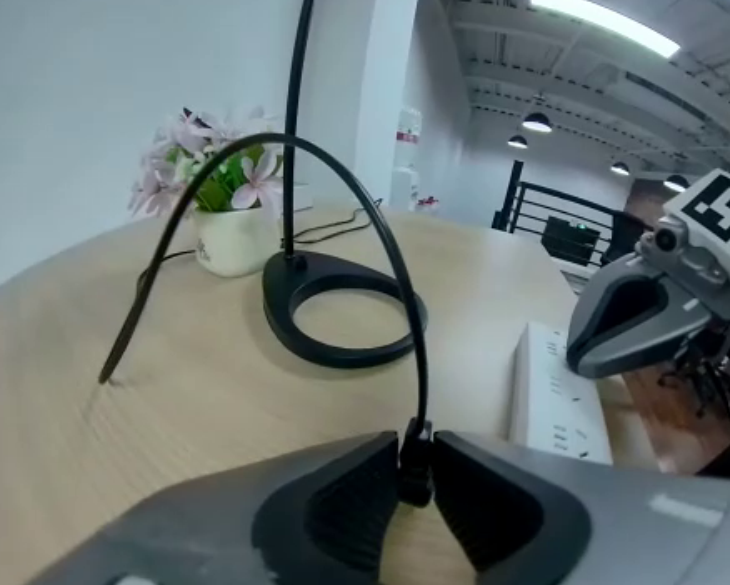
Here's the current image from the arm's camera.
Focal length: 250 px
Which lies at the greater depth: the spot at pixel [322, 277] or the spot at pixel [425, 127]? -> The spot at pixel [425, 127]
Is the spot at pixel [252, 445] more than 0.2 m from where the picture was taken? Reply YES or NO. -> NO
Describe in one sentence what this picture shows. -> A gripper holds the end of a black cable over a light wooden table with a potted bunch of flowers, a black stand with a ring-shaped base and a white power strip, while another gripper reaches in from the right.
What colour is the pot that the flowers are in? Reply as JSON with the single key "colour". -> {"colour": "white"}
For my depth test, please say which of the white power strip at [554, 404] and the spot at pixel [499, 409] is the farther object. -> The spot at pixel [499, 409]
Work out how far the spot at pixel [347, 404] is from the camera's viewpoint. Use meters. -> 0.154 m
